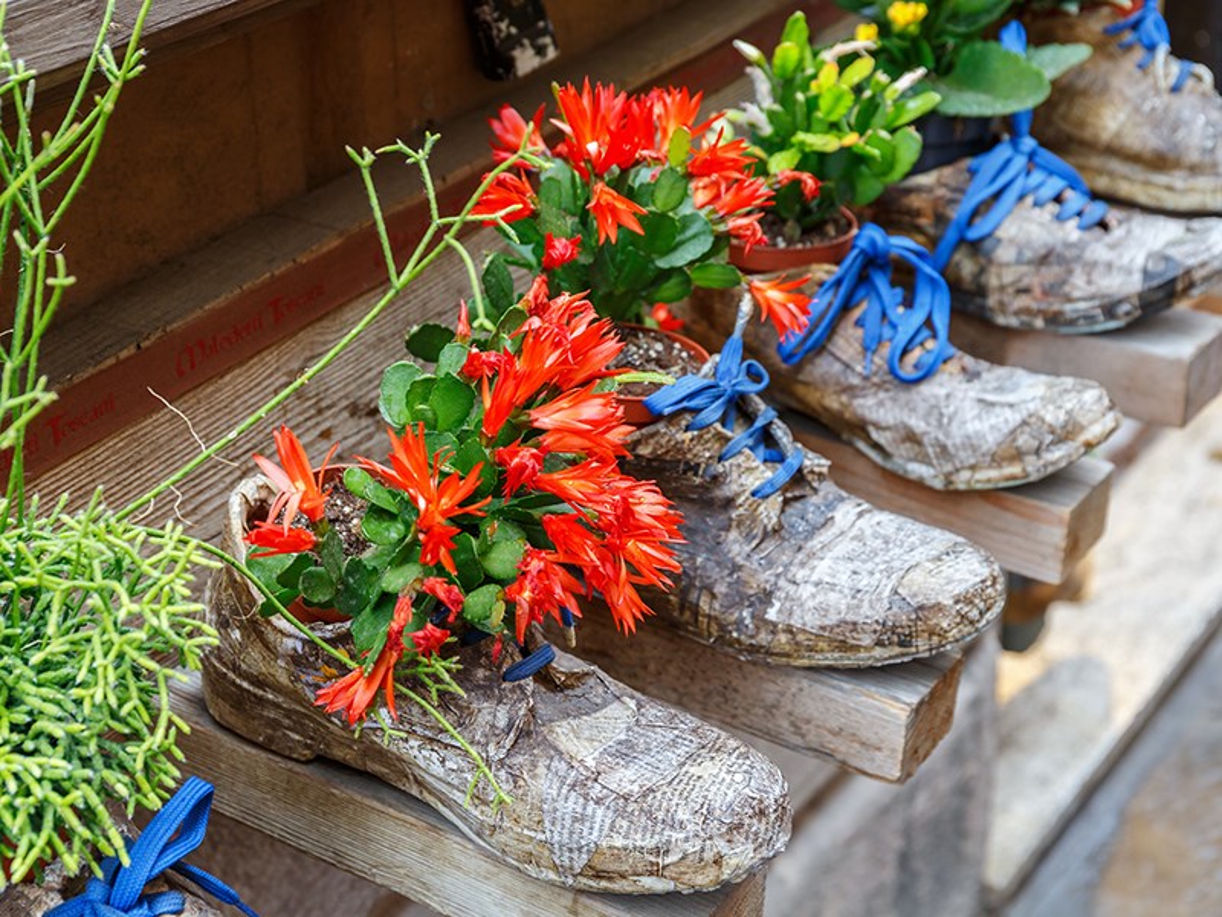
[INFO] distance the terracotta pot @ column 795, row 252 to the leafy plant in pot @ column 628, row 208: 0.3 m
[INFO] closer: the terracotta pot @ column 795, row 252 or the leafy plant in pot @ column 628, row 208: the leafy plant in pot
